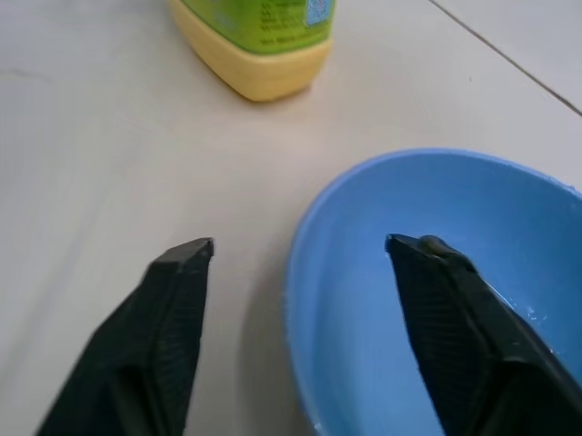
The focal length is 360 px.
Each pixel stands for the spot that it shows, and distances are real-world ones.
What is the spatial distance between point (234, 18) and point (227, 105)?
5.2 cm

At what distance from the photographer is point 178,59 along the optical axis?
0.748 ft

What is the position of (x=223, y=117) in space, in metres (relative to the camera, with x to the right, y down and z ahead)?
(-0.036, -0.057, 0.203)

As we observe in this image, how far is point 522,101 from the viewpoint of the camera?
0.839ft

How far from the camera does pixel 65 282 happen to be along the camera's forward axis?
0.464ft

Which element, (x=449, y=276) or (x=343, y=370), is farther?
(x=343, y=370)

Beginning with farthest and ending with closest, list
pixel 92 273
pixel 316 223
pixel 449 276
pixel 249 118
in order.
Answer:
pixel 249 118 → pixel 92 273 → pixel 316 223 → pixel 449 276

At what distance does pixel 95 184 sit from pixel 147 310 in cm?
12.8

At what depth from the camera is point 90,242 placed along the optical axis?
15.3cm

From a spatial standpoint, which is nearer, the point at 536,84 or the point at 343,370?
the point at 343,370

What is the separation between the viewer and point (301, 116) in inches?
8.30

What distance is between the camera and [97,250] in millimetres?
151

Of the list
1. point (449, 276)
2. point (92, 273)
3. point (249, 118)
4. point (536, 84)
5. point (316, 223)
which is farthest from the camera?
point (536, 84)

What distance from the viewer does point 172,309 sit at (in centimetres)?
6.6

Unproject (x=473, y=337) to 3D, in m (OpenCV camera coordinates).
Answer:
(0.033, 0.021, 0.062)

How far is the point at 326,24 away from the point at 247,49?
4.3cm

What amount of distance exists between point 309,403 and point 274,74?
158mm

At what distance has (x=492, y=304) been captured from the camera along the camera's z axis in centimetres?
6.4

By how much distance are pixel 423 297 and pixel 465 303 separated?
0.051ft

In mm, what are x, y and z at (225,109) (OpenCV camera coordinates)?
(-35, -63, 208)

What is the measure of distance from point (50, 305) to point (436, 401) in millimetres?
135

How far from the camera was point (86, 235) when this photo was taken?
0.154m

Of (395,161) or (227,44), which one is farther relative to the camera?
(227,44)
